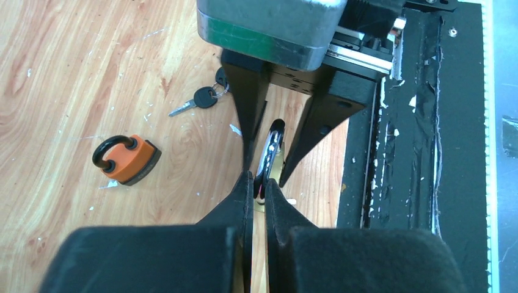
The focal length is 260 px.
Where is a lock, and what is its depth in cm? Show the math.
Location: (128, 164)
Opposite edges: (108, 176), (142, 138)
Size in pixels = √((142 - 108)² + (176 - 138)²) = 51 px
Real size ≈ 4.2 cm
Depth = focal length · real size / size in pixels = 260 · 4.2 / 51 = 21.4 cm
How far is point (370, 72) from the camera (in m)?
0.124
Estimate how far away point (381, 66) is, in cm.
12.5
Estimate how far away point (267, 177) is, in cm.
12.8
